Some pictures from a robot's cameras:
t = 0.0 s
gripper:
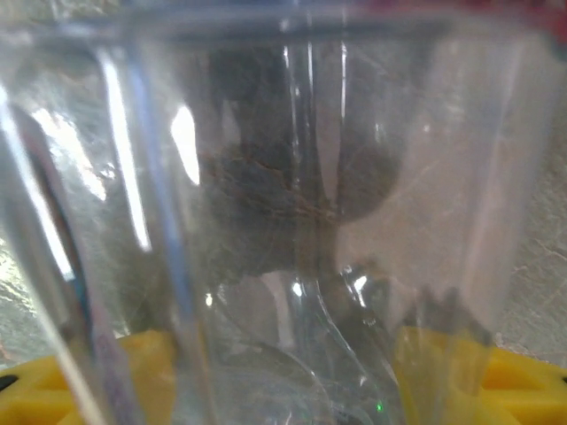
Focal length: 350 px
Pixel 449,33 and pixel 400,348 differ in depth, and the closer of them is pixel 449,33.
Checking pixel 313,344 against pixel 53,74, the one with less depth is pixel 53,74.
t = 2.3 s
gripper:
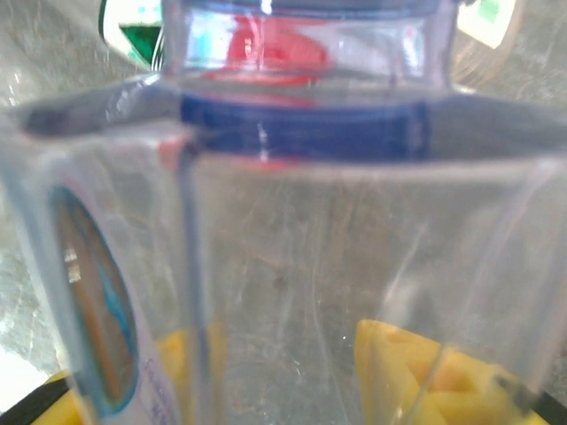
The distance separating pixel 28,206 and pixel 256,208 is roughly 11 cm.
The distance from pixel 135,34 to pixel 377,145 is 15 cm.
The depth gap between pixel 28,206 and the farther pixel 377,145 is 6 cm.
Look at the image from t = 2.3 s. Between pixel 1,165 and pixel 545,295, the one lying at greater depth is pixel 545,295.
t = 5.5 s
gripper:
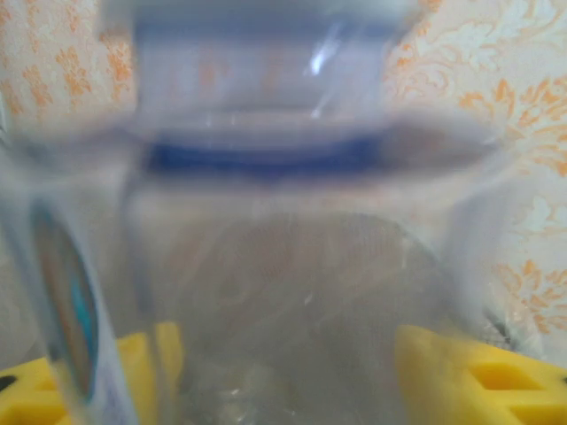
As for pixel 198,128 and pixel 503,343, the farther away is pixel 198,128.
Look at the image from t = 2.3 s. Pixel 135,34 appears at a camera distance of 14 cm.
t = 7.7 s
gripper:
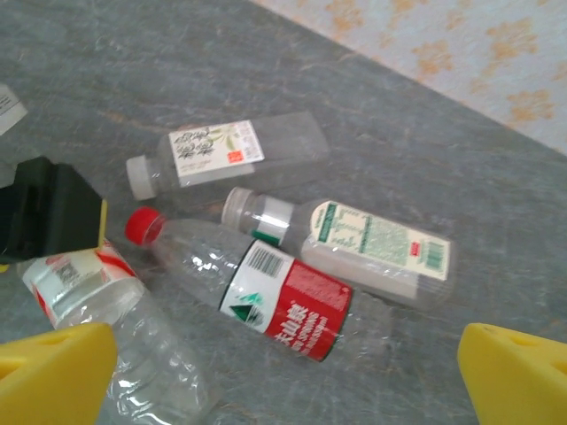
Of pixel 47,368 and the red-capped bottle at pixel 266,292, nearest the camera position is pixel 47,368.
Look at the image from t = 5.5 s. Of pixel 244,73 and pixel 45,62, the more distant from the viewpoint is pixel 45,62.
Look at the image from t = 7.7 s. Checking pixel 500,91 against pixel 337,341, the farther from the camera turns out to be pixel 500,91.
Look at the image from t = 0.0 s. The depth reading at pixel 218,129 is 7 cm.
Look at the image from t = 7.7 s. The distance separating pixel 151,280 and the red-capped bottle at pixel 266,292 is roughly 12 cm.
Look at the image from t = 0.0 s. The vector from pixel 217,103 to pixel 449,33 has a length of 5 cm.
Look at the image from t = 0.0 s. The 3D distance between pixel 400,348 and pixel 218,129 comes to 7 cm.
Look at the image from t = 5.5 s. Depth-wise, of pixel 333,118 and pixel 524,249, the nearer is pixel 524,249.
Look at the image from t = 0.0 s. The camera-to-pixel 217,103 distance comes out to 7 cm.
